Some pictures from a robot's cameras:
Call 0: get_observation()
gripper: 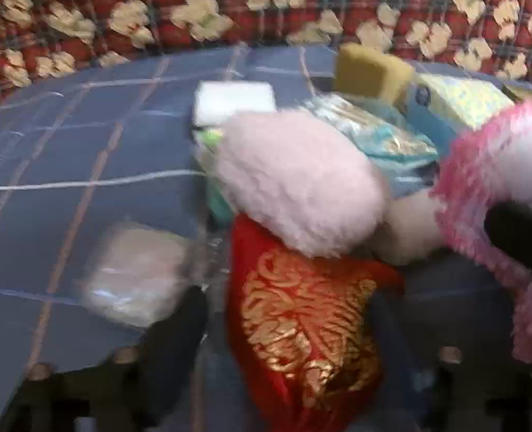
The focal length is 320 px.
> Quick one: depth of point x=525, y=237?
0.074 m.
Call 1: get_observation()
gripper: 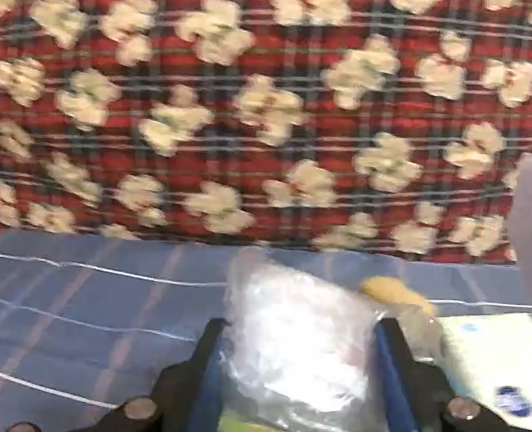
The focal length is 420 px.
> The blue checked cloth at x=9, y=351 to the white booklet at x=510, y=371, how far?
0.398 m.
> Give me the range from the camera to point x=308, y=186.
0.468 m.
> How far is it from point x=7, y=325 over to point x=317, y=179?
0.363 m.
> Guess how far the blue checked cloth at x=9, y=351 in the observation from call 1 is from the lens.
0.298 m.
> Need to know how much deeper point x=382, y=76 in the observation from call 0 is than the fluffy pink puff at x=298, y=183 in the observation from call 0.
0.127 m.
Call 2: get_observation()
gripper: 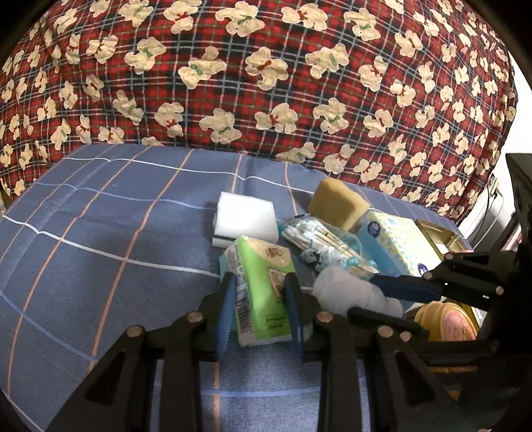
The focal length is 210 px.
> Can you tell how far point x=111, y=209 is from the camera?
0.188 m.
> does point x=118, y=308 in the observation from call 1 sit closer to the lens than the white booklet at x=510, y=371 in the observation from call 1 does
No.
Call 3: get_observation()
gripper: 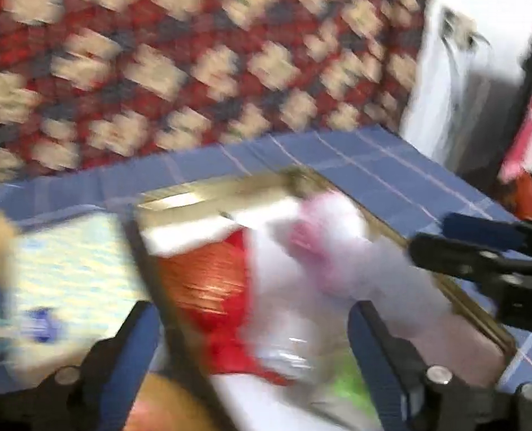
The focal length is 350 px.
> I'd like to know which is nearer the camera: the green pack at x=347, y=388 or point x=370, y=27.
The green pack at x=347, y=388.
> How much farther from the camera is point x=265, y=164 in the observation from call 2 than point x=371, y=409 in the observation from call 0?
0.251 m.
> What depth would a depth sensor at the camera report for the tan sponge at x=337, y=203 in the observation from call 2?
0.232 m.
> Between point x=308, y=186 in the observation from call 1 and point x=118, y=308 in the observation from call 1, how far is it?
0.245 m.
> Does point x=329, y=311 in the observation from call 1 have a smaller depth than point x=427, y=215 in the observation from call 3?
Yes.
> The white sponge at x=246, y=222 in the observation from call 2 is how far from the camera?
0.180 m.
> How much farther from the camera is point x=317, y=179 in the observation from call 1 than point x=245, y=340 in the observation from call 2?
0.364 m.
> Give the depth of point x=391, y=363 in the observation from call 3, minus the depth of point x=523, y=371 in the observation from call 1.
-0.159 m.
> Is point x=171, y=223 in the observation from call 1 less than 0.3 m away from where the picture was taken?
No.
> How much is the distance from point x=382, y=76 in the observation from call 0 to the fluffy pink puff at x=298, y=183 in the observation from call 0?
0.185 m.
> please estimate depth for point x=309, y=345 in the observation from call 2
0.068 m.
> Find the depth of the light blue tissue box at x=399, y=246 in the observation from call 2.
0.178 m.
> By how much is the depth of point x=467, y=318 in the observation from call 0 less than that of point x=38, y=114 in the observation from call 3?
0.213 m.
